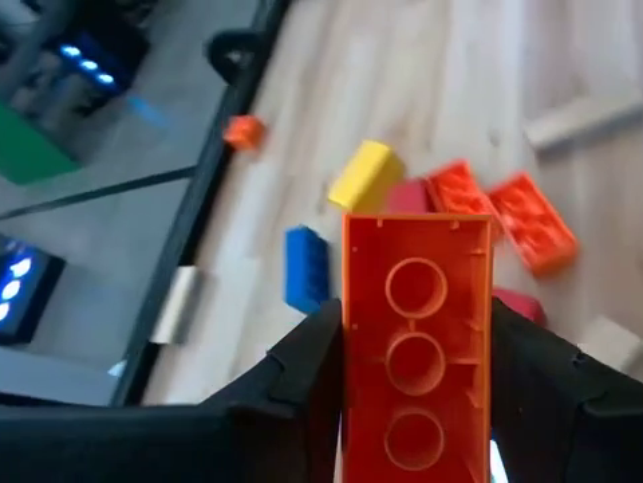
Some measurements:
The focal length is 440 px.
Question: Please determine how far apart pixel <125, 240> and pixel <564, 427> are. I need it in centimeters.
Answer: 258.1

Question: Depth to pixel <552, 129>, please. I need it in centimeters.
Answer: 29.1

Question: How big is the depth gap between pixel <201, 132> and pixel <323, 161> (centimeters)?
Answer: 209.7

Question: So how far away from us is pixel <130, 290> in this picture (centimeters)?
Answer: 215.6

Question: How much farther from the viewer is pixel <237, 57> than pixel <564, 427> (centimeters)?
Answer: 55.0

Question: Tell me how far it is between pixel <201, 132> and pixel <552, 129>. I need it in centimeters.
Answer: 244.7

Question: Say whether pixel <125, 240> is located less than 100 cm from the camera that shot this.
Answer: No

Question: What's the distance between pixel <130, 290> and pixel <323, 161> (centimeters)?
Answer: 197.0

